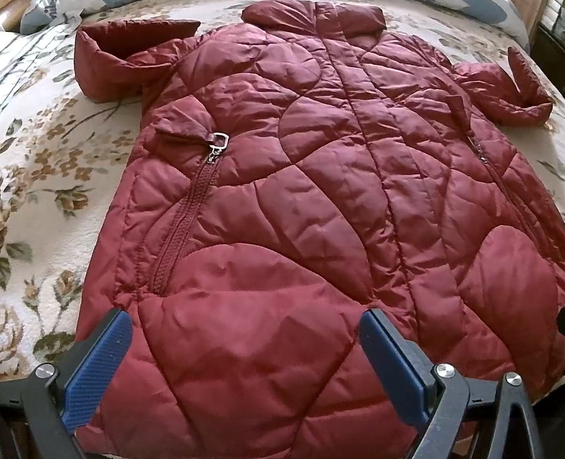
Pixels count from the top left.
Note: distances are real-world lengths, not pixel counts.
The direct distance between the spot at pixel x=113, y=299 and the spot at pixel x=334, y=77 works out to 0.339 metres.
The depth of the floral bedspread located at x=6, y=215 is 0.245 metres.
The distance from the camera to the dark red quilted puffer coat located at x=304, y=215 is 0.211 metres.
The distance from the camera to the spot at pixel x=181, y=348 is 0.148 metres.
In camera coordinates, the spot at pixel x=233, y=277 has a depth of 0.187 metres.
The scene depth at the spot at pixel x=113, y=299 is 0.167 metres.
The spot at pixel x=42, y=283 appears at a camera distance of 0.206 metres.
